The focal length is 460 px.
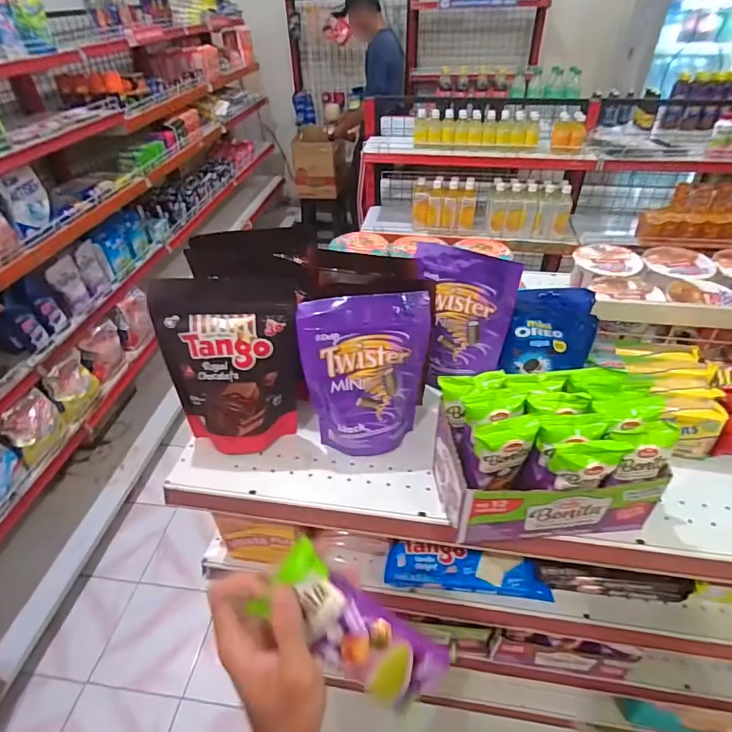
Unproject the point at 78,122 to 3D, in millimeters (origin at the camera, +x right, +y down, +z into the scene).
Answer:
(-948, -805, 1507)

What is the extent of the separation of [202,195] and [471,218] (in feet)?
4.32

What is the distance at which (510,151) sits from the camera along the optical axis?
163.8cm

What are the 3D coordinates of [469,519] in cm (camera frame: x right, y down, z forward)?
(10.7, 15.9, 47.3)

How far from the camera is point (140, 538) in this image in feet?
5.26

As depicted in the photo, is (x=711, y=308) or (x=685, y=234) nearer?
(x=711, y=308)

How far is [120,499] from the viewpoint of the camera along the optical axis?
162.9 centimetres

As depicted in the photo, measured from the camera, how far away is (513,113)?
1649mm

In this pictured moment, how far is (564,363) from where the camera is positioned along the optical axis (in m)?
0.62

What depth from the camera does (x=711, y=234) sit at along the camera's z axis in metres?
1.61

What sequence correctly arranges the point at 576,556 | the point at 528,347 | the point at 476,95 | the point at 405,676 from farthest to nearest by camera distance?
1. the point at 476,95
2. the point at 528,347
3. the point at 576,556
4. the point at 405,676

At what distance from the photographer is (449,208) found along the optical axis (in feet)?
5.66

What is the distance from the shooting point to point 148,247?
6.209ft

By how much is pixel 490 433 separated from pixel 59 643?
61.05 inches

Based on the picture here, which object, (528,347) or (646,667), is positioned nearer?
(528,347)

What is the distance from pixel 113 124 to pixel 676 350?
1.88m

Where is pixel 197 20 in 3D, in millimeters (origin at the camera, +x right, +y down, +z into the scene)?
(-811, -1659, 2195)

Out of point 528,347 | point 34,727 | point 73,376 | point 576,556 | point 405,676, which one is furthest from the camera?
point 73,376

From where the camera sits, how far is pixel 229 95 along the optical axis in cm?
246.4

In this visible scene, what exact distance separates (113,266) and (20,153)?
45.4cm

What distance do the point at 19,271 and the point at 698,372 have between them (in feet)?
5.32

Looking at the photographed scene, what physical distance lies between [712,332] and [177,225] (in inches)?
78.67
